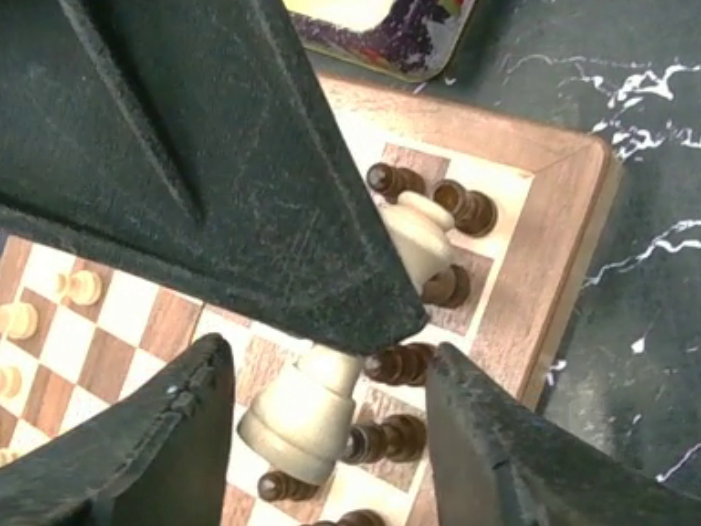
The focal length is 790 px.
Does the spot at pixel (163, 525) appear deeper in the image than the spot at pixel (209, 57)?
[a] Yes
[b] No
Answer: [b] No
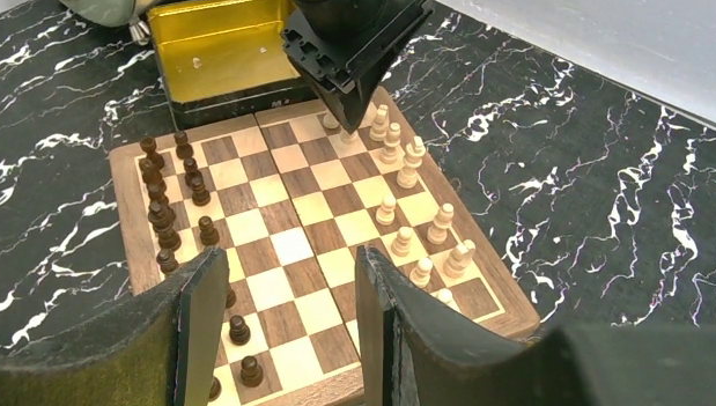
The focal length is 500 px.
Does the spot at pixel (459, 100) appear deeper in the image than the spot at pixel (518, 226)?
[a] Yes
[b] No
Answer: [a] Yes
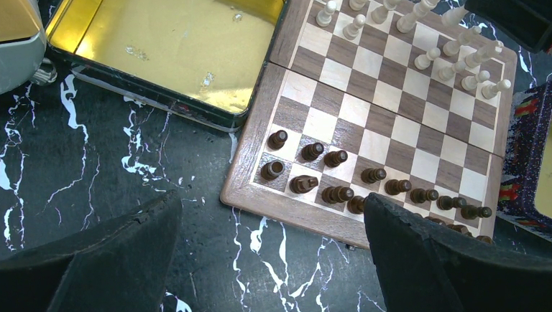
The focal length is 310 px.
Does the spot at pixel (23, 14) appear deeper in the image than the spot at pixel (234, 68)?
[a] No
[b] Yes
Answer: [a] No
